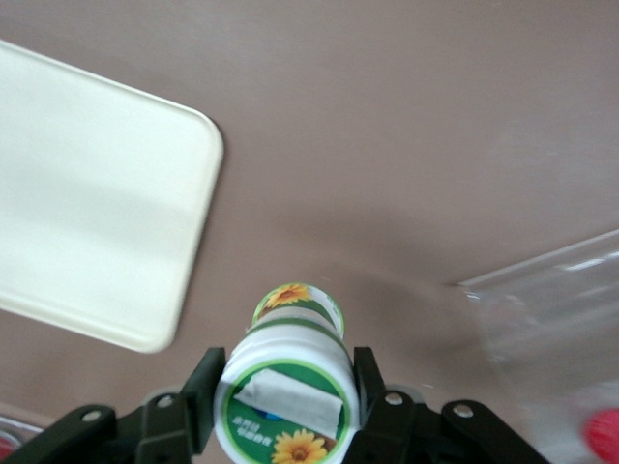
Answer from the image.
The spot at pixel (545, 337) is 0.0 cm above the work surface.
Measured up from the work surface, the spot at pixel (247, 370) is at 25.5 cm.
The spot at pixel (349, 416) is 25.7 cm above the work surface.
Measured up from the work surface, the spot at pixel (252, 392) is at 25.7 cm.
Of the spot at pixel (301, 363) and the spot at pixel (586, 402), the spot at pixel (586, 402) is lower.
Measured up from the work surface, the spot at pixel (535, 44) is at 0.0 cm.
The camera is 37.0 cm above the work surface.
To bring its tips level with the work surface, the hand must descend 23.4 cm.
